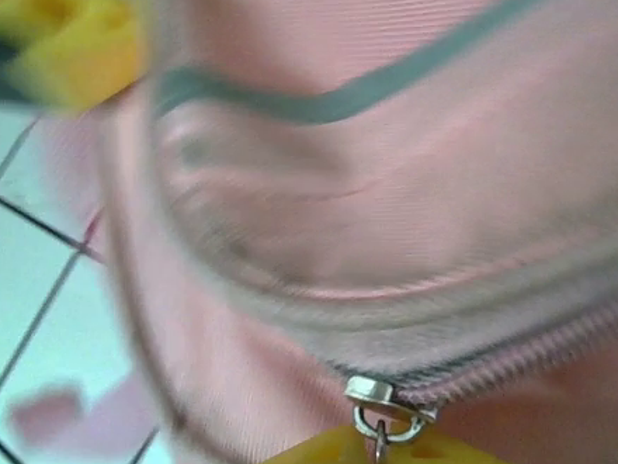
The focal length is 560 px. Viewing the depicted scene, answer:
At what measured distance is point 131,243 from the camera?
267 mm

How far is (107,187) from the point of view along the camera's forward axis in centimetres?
29.3

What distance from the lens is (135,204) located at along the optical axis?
271mm

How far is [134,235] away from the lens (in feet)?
0.878

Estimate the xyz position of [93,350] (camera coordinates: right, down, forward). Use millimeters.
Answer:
(-102, 57, 271)

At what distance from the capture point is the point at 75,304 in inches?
11.35

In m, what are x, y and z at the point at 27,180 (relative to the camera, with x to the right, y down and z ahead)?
(-0.166, -0.030, 0.344)

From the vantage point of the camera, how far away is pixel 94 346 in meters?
0.272

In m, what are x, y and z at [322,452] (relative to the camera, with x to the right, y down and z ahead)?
(0.002, 0.031, 0.078)

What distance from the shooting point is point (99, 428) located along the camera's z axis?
9.97 inches

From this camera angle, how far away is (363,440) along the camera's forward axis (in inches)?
3.29

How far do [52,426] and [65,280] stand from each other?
2.89 inches

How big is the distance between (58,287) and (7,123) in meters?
0.140

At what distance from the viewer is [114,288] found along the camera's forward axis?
26.8cm
